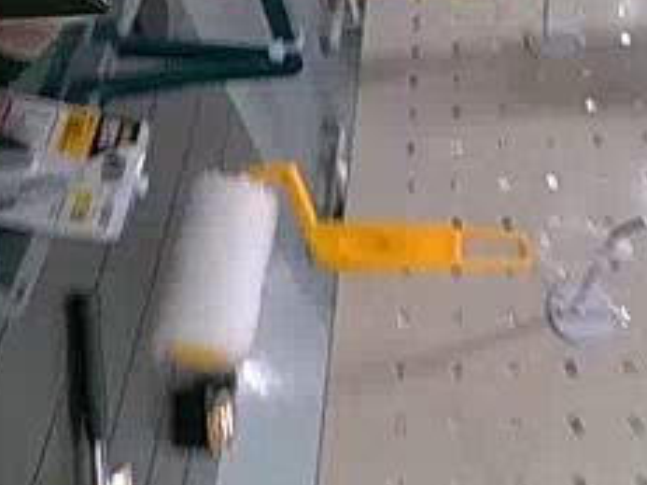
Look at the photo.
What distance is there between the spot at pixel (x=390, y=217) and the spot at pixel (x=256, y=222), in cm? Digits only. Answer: 11.2
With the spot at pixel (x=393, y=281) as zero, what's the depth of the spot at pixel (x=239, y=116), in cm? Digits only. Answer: 62.9
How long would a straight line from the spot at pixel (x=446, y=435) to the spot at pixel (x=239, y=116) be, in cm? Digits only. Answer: 76.1
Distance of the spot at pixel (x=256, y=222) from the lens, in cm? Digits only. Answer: 27.5
